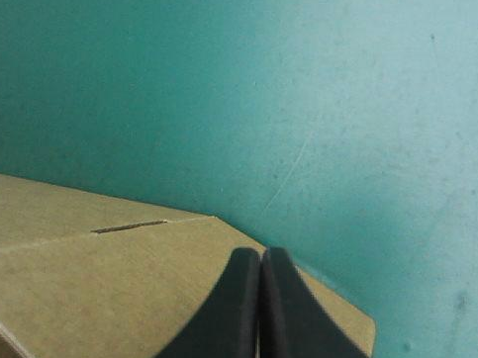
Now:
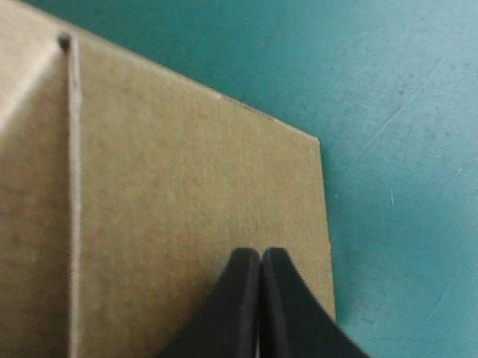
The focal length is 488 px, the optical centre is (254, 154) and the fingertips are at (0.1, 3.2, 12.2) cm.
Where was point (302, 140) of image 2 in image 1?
[199, 223]
